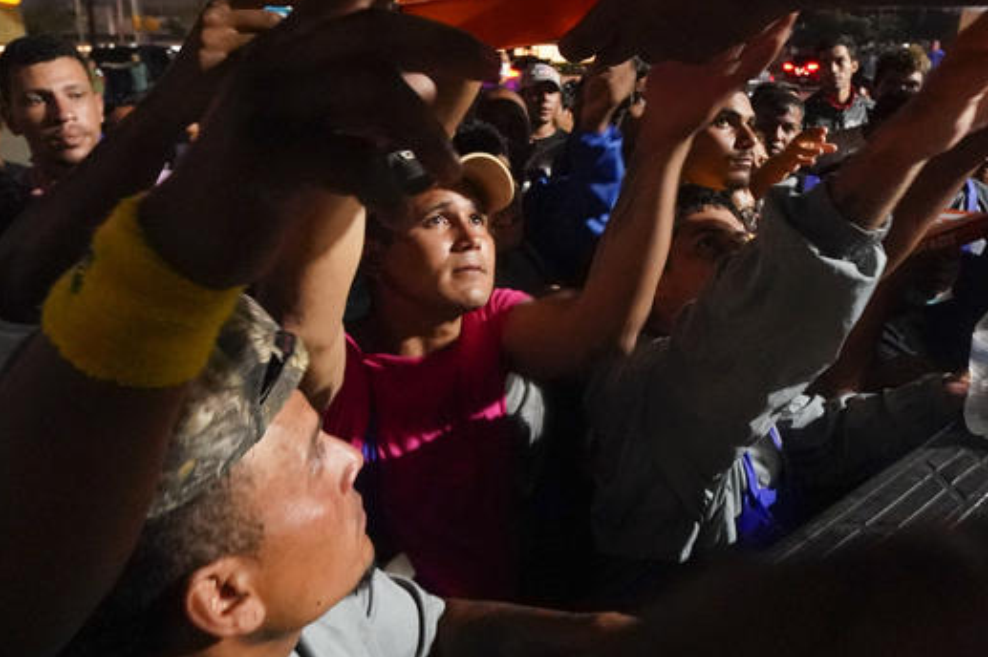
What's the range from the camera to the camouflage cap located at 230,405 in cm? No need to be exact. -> ~73 cm
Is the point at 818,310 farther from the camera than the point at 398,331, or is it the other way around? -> The point at 398,331
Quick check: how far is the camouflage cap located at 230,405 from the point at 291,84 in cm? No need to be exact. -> ~31 cm
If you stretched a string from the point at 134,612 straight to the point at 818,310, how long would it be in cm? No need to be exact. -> ~67 cm
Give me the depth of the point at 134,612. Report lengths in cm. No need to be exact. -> ~72 cm
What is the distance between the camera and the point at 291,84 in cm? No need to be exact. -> ~53 cm
